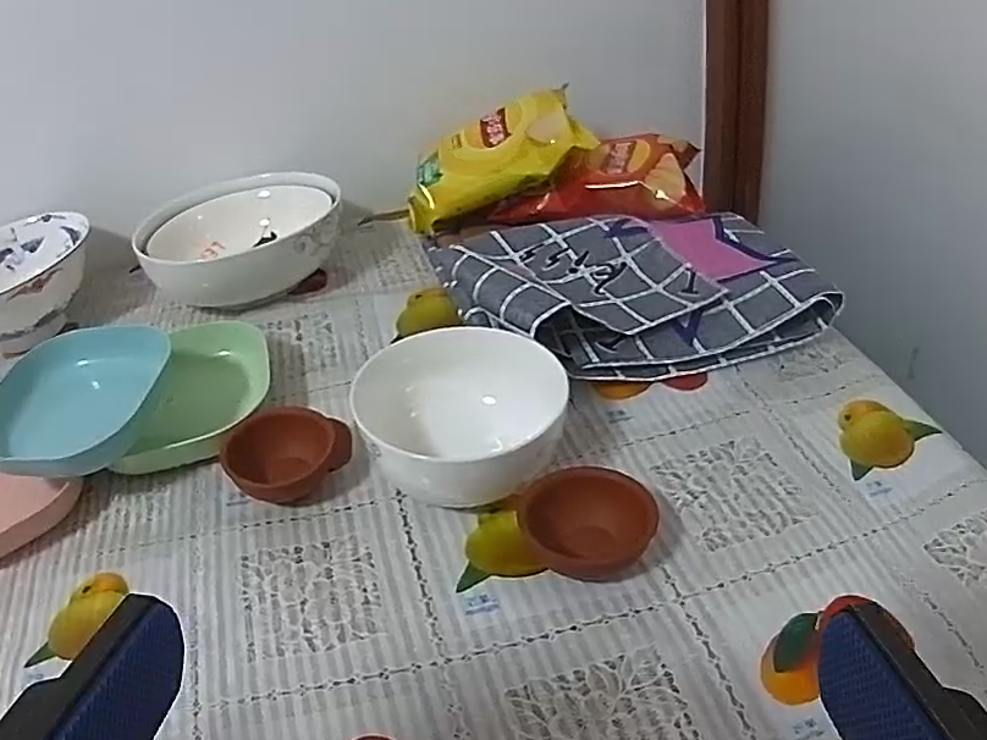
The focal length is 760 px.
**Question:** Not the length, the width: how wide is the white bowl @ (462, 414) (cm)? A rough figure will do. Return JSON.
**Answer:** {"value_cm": 12}

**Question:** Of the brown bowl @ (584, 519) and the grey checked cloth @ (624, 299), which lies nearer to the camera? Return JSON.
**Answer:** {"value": "brown bowl"}

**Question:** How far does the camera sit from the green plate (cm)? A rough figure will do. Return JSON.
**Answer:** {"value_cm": 53}

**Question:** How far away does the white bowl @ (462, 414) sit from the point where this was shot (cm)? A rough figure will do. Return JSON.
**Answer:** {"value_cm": 46}

